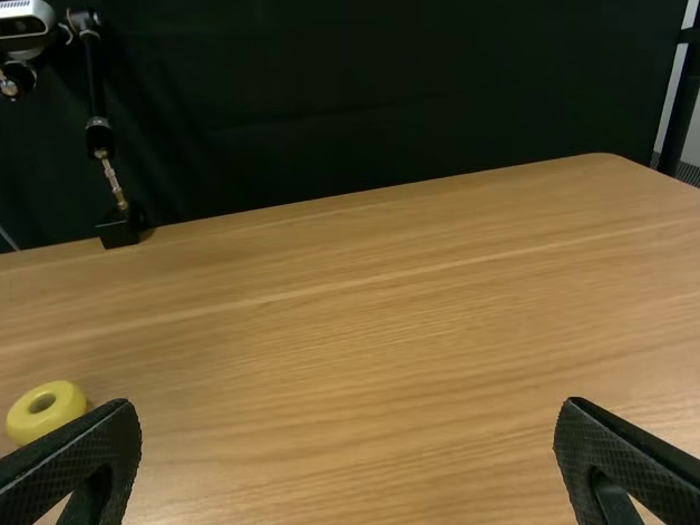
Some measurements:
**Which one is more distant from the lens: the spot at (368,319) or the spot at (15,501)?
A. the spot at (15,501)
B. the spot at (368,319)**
B.

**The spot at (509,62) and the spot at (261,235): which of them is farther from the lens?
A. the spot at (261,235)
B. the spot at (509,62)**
B.

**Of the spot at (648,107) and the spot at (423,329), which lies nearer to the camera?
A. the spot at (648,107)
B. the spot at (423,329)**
B.

